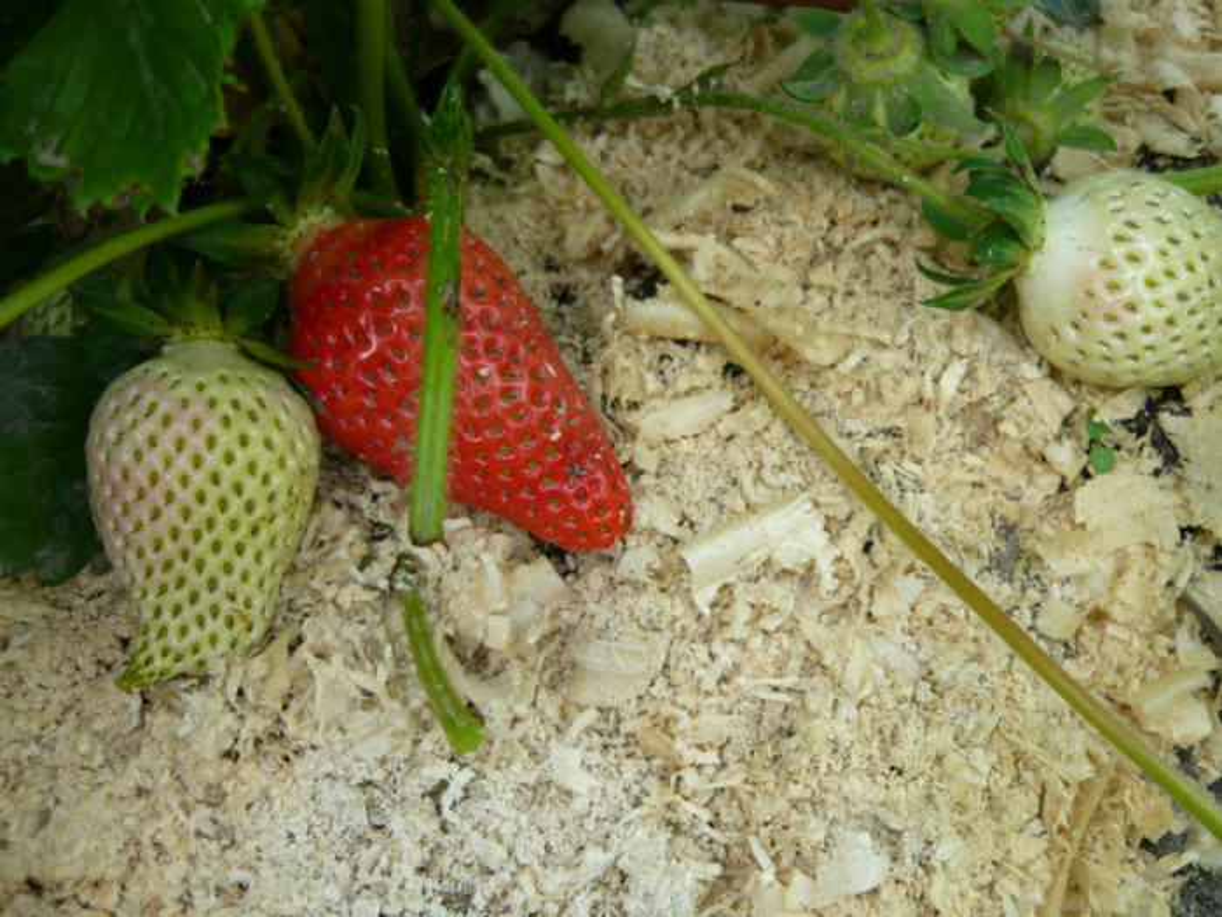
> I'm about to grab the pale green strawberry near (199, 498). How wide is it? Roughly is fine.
About 1 inch
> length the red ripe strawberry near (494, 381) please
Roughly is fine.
About 2 inches
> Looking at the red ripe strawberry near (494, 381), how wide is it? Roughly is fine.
About 1 inch
